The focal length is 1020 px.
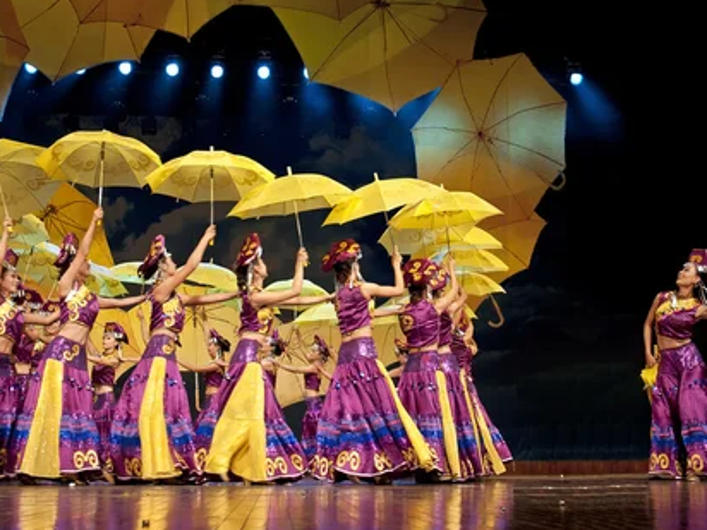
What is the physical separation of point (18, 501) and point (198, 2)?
6.87 meters

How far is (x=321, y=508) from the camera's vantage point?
12.7 ft

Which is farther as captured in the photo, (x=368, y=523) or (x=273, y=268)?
(x=273, y=268)

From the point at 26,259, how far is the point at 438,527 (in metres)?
7.73

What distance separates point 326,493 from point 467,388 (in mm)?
3790

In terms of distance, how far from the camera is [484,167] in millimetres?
11031

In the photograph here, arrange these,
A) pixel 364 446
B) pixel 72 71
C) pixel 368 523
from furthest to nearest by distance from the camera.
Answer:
pixel 72 71 > pixel 364 446 > pixel 368 523

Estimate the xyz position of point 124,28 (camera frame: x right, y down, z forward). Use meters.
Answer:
(-2.32, -2.40, 10.27)

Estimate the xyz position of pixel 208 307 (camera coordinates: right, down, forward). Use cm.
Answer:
(-159, 47, 1107)

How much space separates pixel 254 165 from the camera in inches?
326

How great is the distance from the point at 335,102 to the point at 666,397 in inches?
228

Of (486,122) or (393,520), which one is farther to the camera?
(486,122)

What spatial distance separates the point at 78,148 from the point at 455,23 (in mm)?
4520

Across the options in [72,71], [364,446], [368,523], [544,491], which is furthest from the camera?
[72,71]

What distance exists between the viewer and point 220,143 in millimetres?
11915

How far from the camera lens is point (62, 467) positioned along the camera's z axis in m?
6.68

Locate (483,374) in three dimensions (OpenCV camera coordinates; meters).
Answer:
(1.53, 1.30, 12.09)

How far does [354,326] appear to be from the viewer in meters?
6.86

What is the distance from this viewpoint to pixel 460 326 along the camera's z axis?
30.3 ft

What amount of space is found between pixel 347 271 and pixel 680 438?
3.06m

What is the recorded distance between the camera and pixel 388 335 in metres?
11.2

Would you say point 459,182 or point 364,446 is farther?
point 459,182

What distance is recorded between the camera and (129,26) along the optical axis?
10.2 meters
